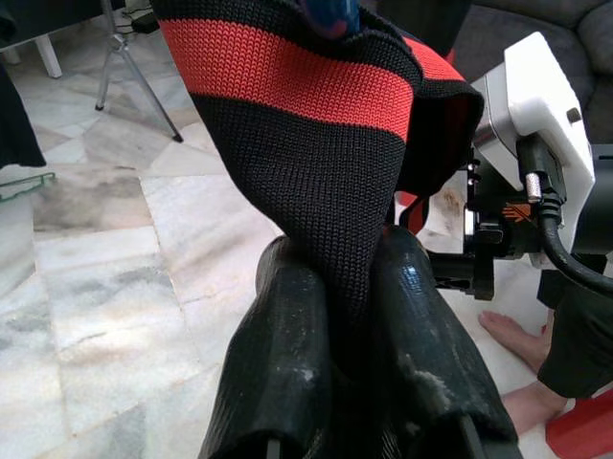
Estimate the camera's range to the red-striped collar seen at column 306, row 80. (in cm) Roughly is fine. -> 7 centimetres
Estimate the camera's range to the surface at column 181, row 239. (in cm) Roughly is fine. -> 110 centimetres
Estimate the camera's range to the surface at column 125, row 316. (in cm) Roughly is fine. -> 92 centimetres
